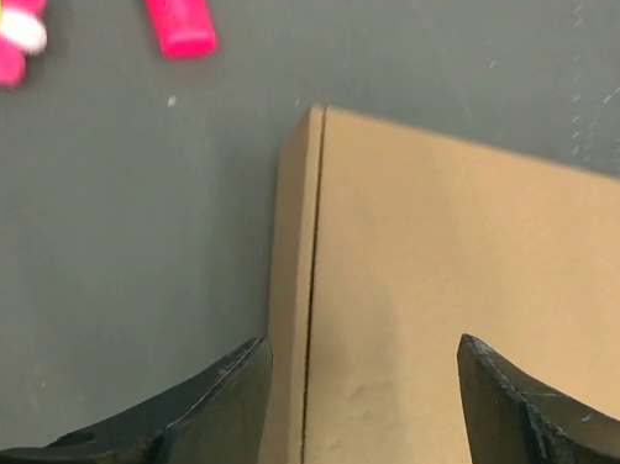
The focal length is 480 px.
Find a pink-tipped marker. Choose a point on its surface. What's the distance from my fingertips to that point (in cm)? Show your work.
Where the fingertips would meet: pixel (362, 348), depth ≈ 14.9 cm
Pink-tipped marker: pixel (178, 12), depth ≈ 22.1 cm
Ahead = object depth - fingertip depth = 22.1 - 14.9 = 7.2 cm
Right of the fingertips ≈ -8.5 cm
Down from the fingertips ≈ -14.5 cm
Distance = √(ahead² + right² + down²) = √(7.2² + (-8.5)² + (-14.5)²) = 18.3 cm
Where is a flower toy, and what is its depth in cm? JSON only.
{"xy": [0, 26], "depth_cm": 19.4}
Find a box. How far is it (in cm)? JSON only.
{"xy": [418, 238], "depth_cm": 20.6}
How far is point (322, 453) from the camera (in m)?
0.181
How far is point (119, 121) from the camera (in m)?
0.222
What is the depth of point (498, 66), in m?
0.312
